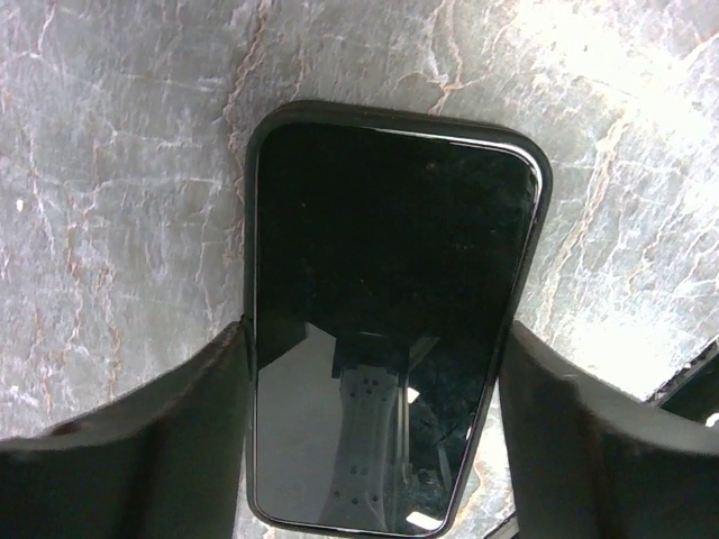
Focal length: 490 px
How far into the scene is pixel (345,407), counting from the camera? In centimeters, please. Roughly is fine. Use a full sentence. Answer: Looking through the camera, pixel (345,407) is about 15 centimeters away.
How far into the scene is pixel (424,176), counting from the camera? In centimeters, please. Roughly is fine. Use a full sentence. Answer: Looking through the camera, pixel (424,176) is about 12 centimeters away.
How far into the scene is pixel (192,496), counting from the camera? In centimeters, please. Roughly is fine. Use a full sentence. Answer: Looking through the camera, pixel (192,496) is about 8 centimeters away.
